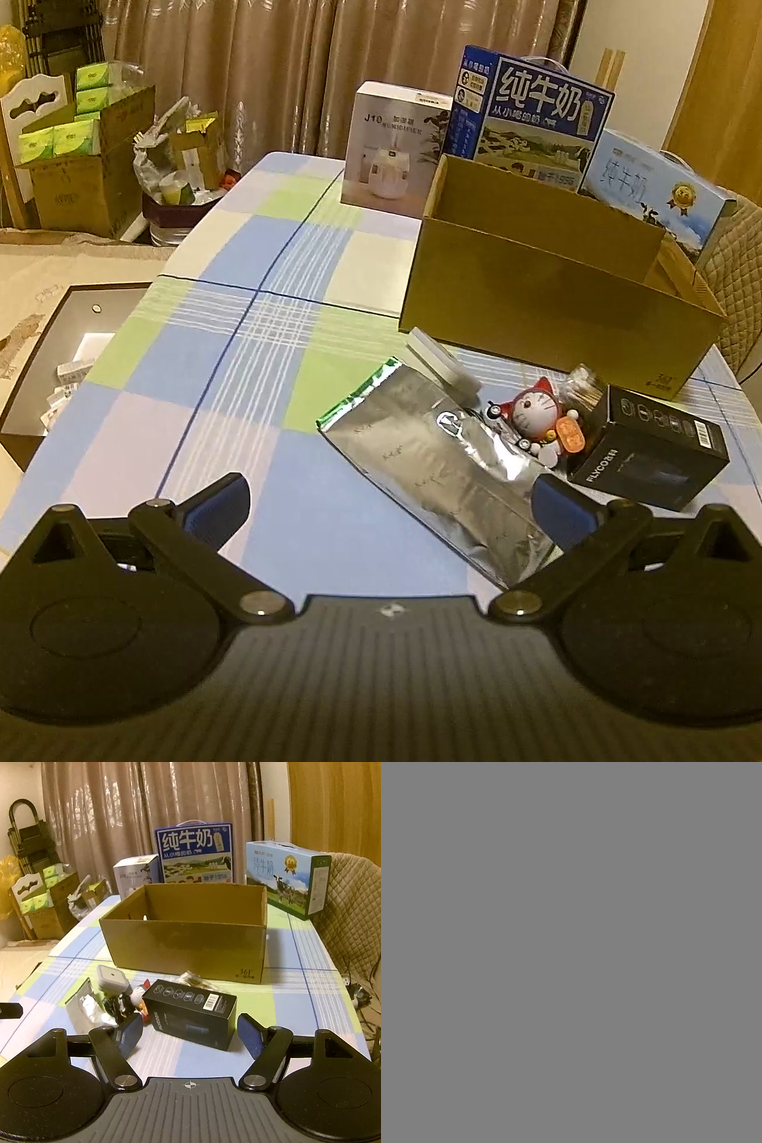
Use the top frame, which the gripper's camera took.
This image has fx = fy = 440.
(1) Taking 500 millimeters as the threshold, is the silver foil pouch at column 439, row 463 beyond it from the camera?
Options: No | Yes
Solution: No
(2) Taking 700 millimeters as the threshold, is the checked tablecloth at column 216, row 376 beyond it from the camera?
Options: No | Yes
Solution: No
(3) Taking 550 millimeters as the threshold, is the spot at pixel column 190, row 199 beyond it from the camera?
Options: Yes | No
Solution: Yes
(4) Taking 200 millimeters as the threshold, is the spot at pixel column 527, row 135 beyond it from the camera?
Options: No | Yes
Solution: Yes
(5) Taking 30 millimeters as the threshold, is the spot at pixel column 500, row 647 beyond it from the camera?
Options: Yes | No
Solution: Yes
(6) Taking 30 millimeters as the threshold, is the spot at pixel column 520, row 602 beyond it from the camera?
Options: Yes | No
Solution: Yes
